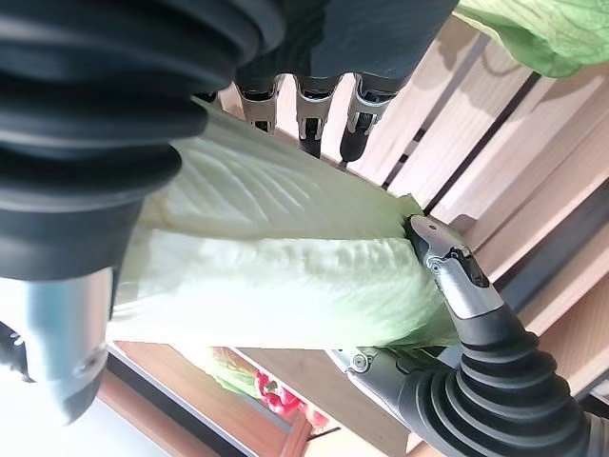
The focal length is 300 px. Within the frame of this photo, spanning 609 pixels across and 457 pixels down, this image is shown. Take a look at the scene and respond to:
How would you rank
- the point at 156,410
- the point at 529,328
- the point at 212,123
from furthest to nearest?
the point at 156,410
the point at 529,328
the point at 212,123

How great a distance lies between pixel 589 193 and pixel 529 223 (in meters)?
0.07

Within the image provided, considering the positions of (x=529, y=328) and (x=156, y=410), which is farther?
(x=156, y=410)

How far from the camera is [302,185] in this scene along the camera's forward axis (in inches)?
4.87

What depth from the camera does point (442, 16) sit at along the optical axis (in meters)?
0.08

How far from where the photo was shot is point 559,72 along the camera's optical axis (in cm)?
36.4

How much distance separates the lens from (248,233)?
0.343 feet

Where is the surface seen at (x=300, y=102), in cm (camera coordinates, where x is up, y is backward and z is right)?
(6.5, -14.1, 0.5)

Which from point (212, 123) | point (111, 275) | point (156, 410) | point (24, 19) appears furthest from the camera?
point (156, 410)

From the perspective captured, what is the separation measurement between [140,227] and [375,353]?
147mm

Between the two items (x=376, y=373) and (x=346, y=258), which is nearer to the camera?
(x=346, y=258)

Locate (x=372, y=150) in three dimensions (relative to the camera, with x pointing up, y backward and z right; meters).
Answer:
(0.149, -0.494, 0.136)

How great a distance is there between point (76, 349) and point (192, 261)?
3.6cm

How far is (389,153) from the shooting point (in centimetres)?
48.5

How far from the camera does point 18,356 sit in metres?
0.08

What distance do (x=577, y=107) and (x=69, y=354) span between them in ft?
1.75

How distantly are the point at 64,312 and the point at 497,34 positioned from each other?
509mm

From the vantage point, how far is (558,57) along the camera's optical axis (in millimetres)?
360

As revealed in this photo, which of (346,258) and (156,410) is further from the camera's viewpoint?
(156,410)

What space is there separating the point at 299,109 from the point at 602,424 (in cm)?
19.5

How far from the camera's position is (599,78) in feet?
1.13

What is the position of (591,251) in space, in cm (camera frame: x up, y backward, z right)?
(-0.9, -31.2, 31.2)

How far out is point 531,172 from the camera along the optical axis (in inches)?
16.08
